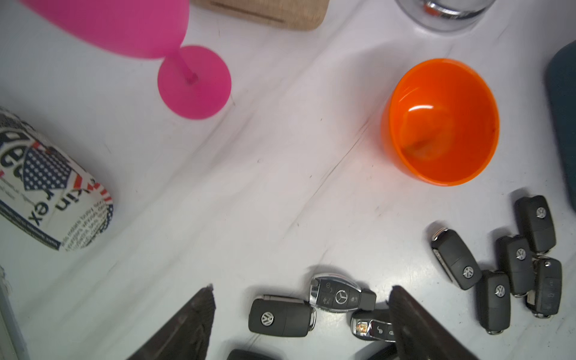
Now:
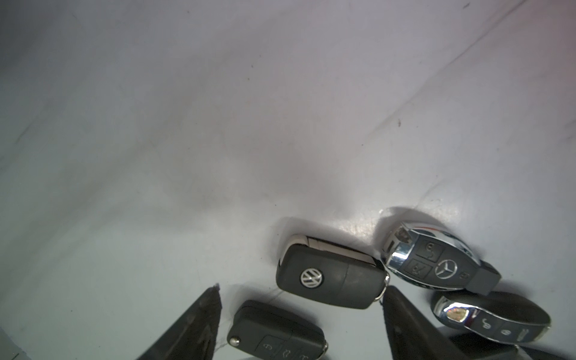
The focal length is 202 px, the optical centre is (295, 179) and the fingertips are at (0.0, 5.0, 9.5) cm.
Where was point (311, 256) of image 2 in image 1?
[265, 304]
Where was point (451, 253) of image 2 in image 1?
[341, 286]
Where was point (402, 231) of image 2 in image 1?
[312, 279]
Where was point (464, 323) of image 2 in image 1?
[369, 333]
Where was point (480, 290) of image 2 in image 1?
[368, 307]
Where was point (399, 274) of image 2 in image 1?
[319, 307]
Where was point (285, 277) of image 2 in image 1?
[252, 321]
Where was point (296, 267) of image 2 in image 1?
[257, 313]
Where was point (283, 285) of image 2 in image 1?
[252, 327]
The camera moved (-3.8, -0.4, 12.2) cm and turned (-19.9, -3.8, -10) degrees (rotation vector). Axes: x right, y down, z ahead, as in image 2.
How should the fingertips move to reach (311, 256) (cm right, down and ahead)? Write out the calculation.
Same point in image 1: (265, 304)
Lens distortion: small
With the camera's turn undone = (265, 304) rotated by (19.9, 3.8, 10) degrees = (269, 216)
Parallax in x = 269 - 311 = -42 px
Pixels from centre = 269 - 295 = -26 px
Depth = (focal length * move right - pixels from centre * move ahead) / parallax = (202 * (-3.8) - (-26) * 12.2) / (-42) = (-767.6 - (-317.2)) / (-42) = -450.4 / (-42) = 10.7 cm
Right of the camera ≈ 0.8 cm
Down from the camera ≈ 3.8 cm
Offset = (right, down, depth) - fingertips = (0.8, 3.8, 10.7) - (0.0, 5.0, 9.5) = (0.8, -1.2, 1.2) cm
Between the fingers? no
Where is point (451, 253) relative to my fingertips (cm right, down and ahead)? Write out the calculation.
Same point in image 1: (341, 286)
Lens distortion: small
With the camera's turn undone = (341, 286) rotated by (19.9, 3.8, 10) degrees = (338, 215)
Parallax in x = 338 - 451 = -113 px
Pixels from centre = 338 - 295 = 43 px
Depth = (focal length * move right - pixels from centre * move ahead) / parallax = (202 * (-3.8) - 43 * 12.2) / (-113) = (-767.6 - 524.6) / (-113) = -1292.2 / (-113) = 11.4 cm
Right of the camera ≈ 8.8 cm
Down from the camera ≈ 3.9 cm
Offset = (right, down, depth) - fingertips = (8.8, 3.9, 11.4) - (0.0, 5.0, 9.5) = (8.8, -1.1, 1.9) cm
Between the fingers? no
